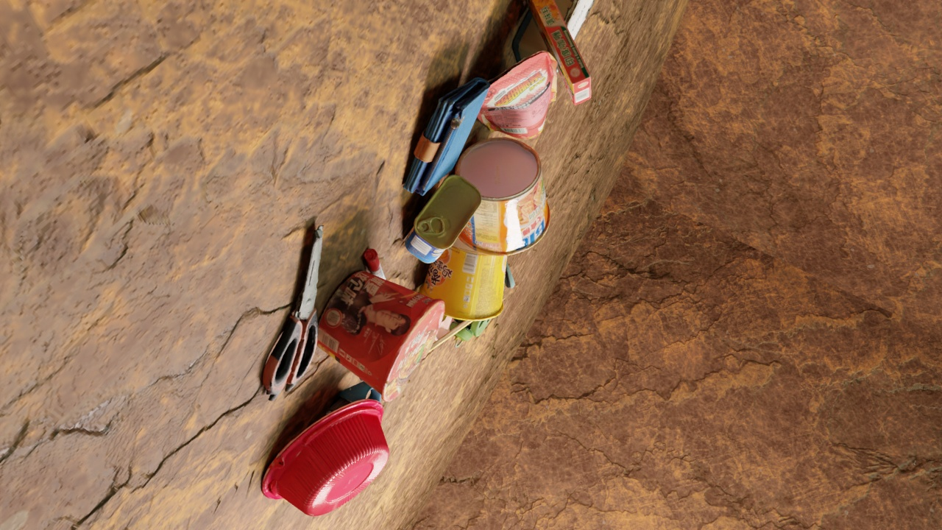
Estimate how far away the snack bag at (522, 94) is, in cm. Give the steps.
Edges: (545, 51), (511, 136)
Actual span ≈ 12.6 cm
Span in the image = √((545 - 511)² + (136 - 51)²) = 92 px
Focal length ≈ 680 px
Depth = focal length × actual span / span in the image = 680 × 12.6 / 92 = 93.1 cm
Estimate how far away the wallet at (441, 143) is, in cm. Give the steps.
Edges: (476, 77), (417, 194)
Actual span ≈ 15.7 cm
Span in the image = √((476 - 417)² + (194 - 77)²) = 131 px
Depth = focal length × actual span / span in the image = 680 × 15.7 / 131 = 81.5 cm
